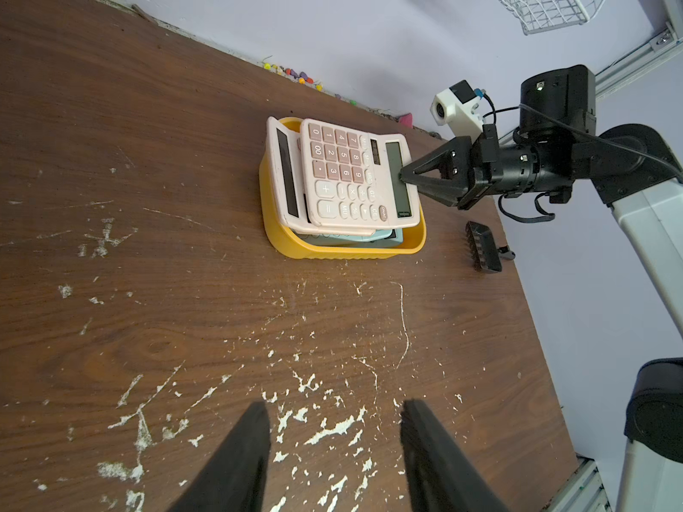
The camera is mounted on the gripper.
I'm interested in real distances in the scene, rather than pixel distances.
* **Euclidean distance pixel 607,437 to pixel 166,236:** 0.888 metres
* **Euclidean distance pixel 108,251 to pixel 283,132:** 0.205 metres
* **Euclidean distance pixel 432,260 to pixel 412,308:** 0.112 metres
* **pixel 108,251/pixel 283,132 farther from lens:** Pixel 283,132
